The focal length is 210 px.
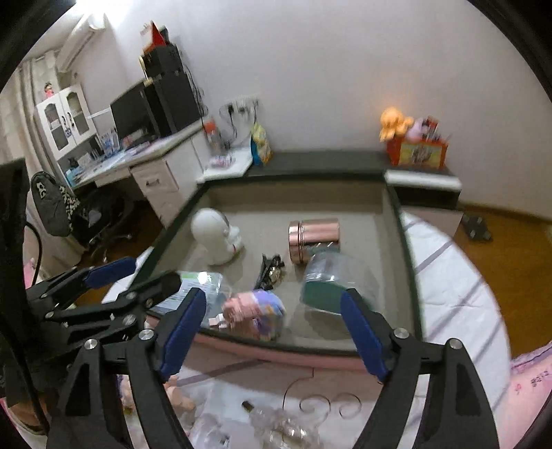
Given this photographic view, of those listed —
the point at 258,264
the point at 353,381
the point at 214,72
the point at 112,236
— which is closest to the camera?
the point at 353,381

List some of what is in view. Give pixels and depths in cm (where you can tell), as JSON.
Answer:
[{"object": "striped sheet", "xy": [459, 276]}, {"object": "copper tin", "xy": [315, 239], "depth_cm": 20.1}, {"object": "clear bottle", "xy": [276, 425]}, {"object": "green lid", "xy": [327, 283], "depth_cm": 15.3}, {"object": "small pink-and-purple toy", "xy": [256, 312], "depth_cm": 14.8}]

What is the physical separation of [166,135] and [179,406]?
1.231 meters

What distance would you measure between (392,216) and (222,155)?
47.86 inches

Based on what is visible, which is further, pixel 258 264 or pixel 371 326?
pixel 258 264

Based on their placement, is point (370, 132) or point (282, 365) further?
point (370, 132)

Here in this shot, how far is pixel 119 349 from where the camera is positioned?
6.1cm

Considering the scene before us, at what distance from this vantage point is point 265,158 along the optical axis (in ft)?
3.796

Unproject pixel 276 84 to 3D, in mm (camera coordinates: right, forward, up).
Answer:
(27, 959, 838)

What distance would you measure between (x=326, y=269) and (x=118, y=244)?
2.041 meters

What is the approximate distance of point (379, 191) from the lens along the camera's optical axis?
10.03 inches

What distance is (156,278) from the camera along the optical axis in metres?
0.118

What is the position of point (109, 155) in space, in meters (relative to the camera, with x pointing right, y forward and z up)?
(-1.573, 1.501, 0.788)

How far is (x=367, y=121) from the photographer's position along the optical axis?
3.188 feet

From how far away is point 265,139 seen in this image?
1.143 meters

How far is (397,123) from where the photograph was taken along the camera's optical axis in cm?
79.2

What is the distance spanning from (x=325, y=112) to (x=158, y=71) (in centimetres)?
96.0

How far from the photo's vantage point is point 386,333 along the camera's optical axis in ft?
0.232
